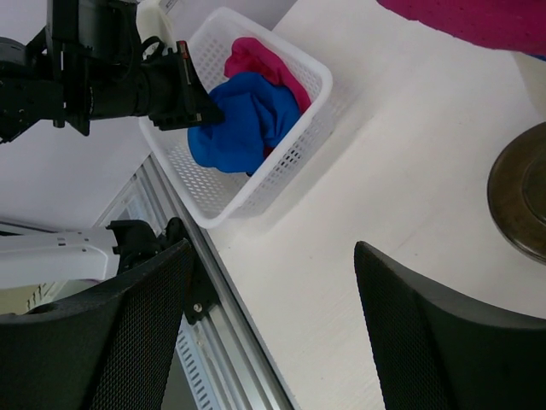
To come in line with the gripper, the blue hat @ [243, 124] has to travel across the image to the right.
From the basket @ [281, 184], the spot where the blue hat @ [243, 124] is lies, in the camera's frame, 6 cm to the left, 9 cm up and 1 cm back.
